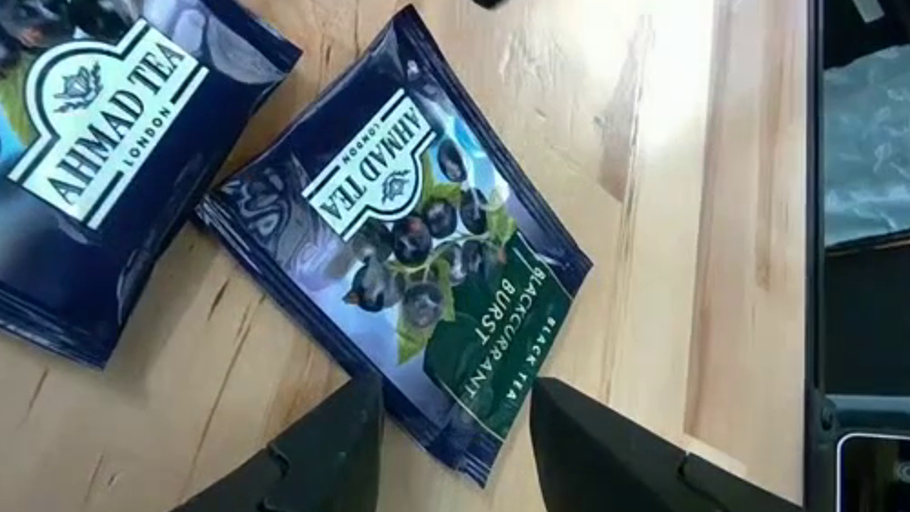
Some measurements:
Verify: TCP axis passes within 2cm of the dark blackcurrant packet located at 384,219. Answer yes or no.
No
